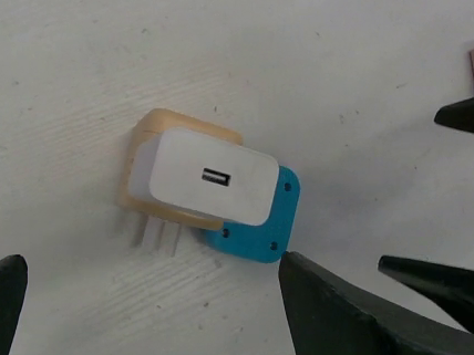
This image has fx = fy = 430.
Question: Pick left or right: which side of the hand is the white plug near (186, 169) on in the photo?
[A] right [B] left
Answer: [A]

Question: Would a 8 cm advance along the gripper axis leave the fingertips short of the level of the white plug near (186, 169)?
[A] No [B] Yes
Answer: [A]

Question: Work out the camera-relative left/right, up/down and forward/back move that takes the white plug near (186, 169) to the spot where the tan socket near (160, 119) is.
[A] left by 1.3 cm / down by 2.9 cm / forward by 5.7 cm [B] left by 1.3 cm / up by 2.9 cm / forward by 5.7 cm
Answer: [B]

